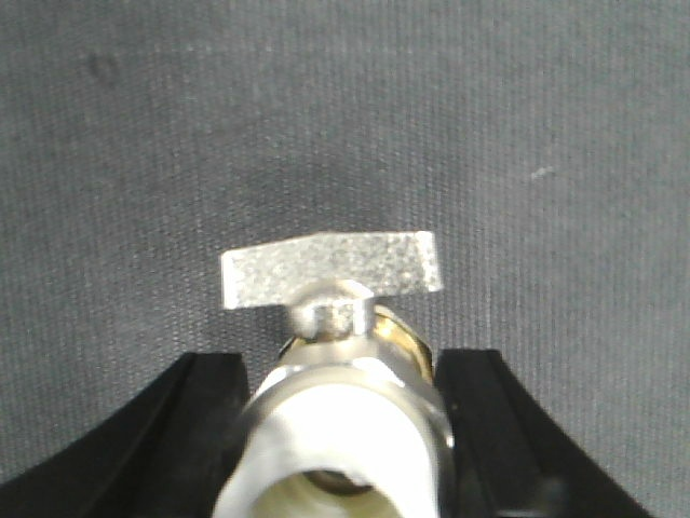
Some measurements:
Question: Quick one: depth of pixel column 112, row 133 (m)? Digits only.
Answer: 0.149

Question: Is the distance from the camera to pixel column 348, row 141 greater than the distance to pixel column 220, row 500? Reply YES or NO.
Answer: YES

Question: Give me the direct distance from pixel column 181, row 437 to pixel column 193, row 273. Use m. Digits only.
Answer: 0.080

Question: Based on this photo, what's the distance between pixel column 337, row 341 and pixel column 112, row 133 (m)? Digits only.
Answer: 0.094

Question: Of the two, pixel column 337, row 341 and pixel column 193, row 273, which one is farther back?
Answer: pixel column 193, row 273

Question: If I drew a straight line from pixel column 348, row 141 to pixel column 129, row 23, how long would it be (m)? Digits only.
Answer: 0.069

